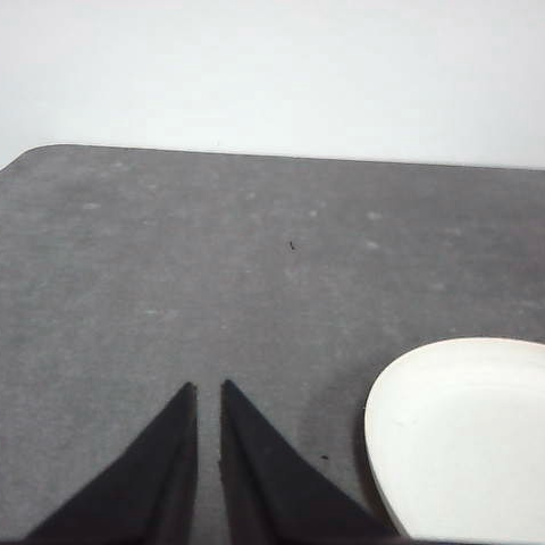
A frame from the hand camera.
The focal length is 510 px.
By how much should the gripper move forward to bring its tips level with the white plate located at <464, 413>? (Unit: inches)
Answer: 6.0
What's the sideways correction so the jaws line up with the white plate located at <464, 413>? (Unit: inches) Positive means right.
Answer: +5.9
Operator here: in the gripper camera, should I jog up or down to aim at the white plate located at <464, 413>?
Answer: down
